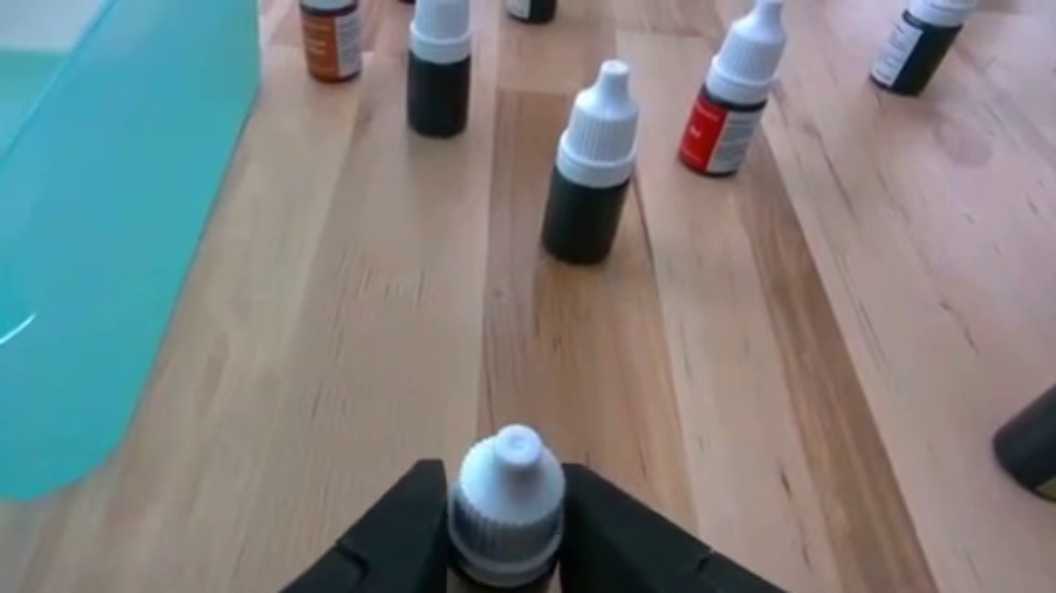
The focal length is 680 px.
How long is the white cap at <595, 157> in reality?
(A) 16 mm
(B) 26 mm
(C) 43 mm
(D) 10 mm
B
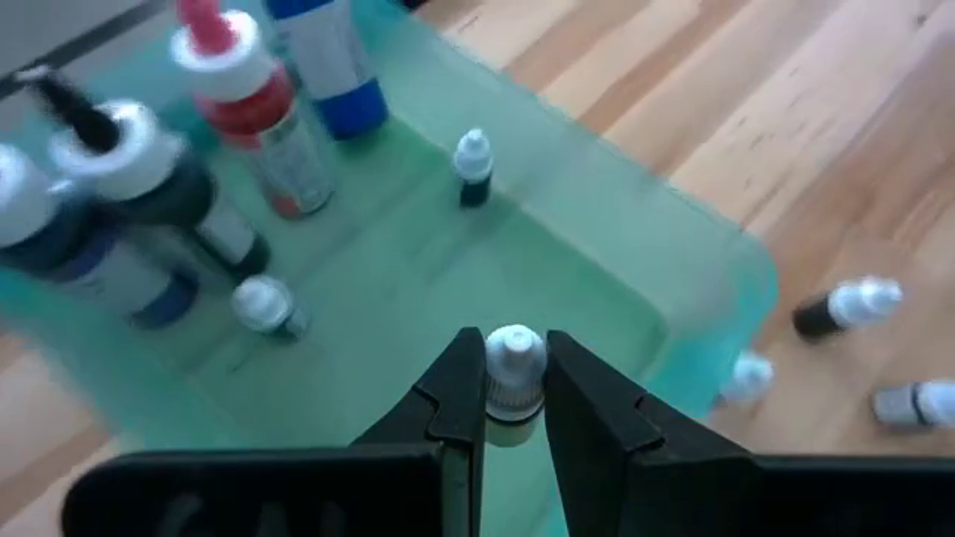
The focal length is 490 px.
How long is the small bottle at <863, 300> in reality?
(A) 47 mm
(B) 25 mm
A
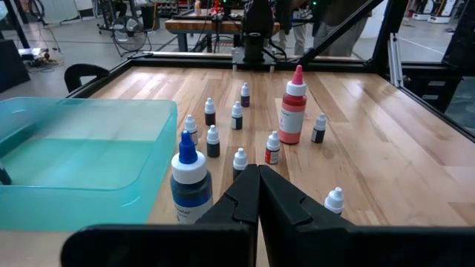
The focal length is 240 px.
How long is the red-topped bottle at <294, 100> in reality?
(A) 204 mm
(B) 350 mm
(C) 119 mm
C
